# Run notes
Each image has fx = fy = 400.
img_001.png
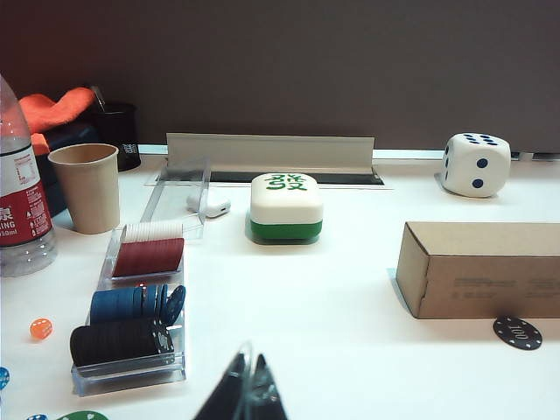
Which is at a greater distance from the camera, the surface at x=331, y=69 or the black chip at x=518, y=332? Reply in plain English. The surface at x=331, y=69 is farther.
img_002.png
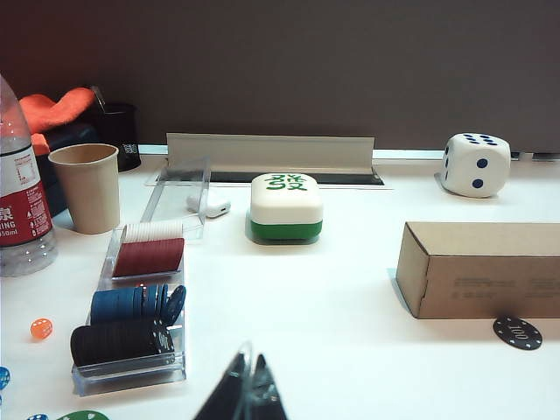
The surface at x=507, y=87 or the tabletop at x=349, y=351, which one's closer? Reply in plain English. The tabletop at x=349, y=351 is closest.
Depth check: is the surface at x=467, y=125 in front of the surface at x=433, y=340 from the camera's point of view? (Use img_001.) No.
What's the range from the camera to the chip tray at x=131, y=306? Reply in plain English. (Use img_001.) Approximately 12.1 in.
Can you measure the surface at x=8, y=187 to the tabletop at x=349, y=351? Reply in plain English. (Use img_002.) Roughly 13.1 in.
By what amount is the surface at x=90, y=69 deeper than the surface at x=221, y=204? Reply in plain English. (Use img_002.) 5.9 in, approximately.
